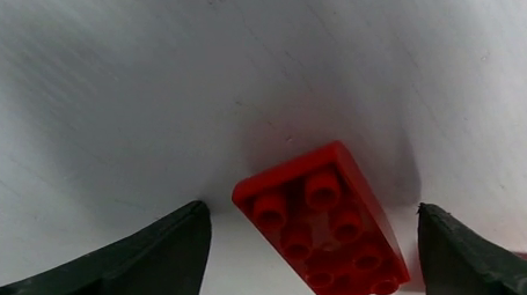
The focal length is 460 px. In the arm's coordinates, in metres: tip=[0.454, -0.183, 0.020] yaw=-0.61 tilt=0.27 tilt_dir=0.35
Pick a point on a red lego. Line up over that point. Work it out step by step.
Red lego: pixel (312, 204)
Where the gripper would land: (312, 212)
Offset right in the image: about -0.001 m
Offset up in the image: about 0.022 m
Image right, in the arm's axes = (cos(yaw), sin(yaw)) = (cos(-0.61), sin(-0.61)) = (0.820, -0.573)
Image up, in the arm's axes = (-sin(yaw), cos(yaw)) = (0.573, 0.820)
Move = offset right * image right + offset up * image up = -0.001 * (0.820, -0.573) + 0.022 * (0.573, 0.820) = (0.012, 0.019) m
Target = tip + move = (0.454, -0.183) + (0.012, 0.019) = (0.466, -0.164) m
Length of the move = sqrt(0.012^2 + 0.019^2) = 0.022 m
Lined up before moving (within 0.02 m)? 0.022 >= 0.02, so no
